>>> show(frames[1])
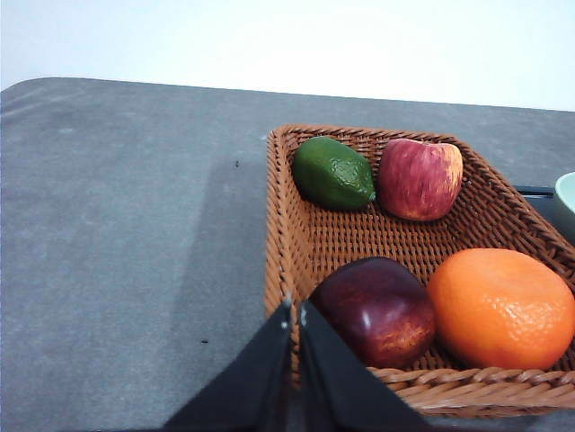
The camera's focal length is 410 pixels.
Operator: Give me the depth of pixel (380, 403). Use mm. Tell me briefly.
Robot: About 75 millimetres from the camera.
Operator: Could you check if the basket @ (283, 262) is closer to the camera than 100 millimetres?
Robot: no
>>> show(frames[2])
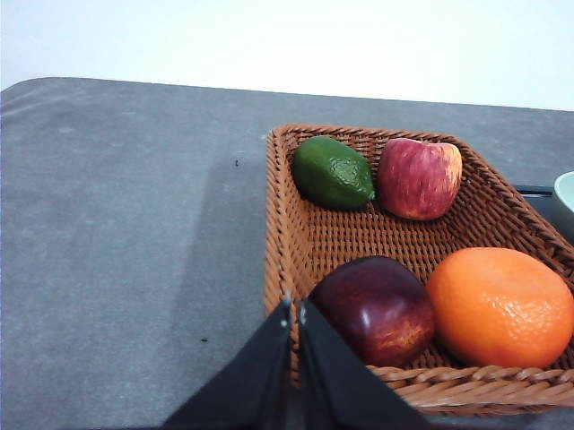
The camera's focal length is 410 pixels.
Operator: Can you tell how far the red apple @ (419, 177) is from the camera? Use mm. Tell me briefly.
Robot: It's roughly 330 millimetres from the lens.
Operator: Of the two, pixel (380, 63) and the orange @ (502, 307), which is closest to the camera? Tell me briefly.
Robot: The orange @ (502, 307) is in front.
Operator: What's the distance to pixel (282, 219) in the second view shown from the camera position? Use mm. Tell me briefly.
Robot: Estimated at 256 millimetres.
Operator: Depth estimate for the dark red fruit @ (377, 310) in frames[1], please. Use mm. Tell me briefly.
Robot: Approximately 197 millimetres.
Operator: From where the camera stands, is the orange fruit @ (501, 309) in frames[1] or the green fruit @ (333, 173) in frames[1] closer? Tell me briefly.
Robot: Looks like the orange fruit.
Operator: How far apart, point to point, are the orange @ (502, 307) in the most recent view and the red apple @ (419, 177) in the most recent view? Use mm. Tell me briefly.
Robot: 146 millimetres
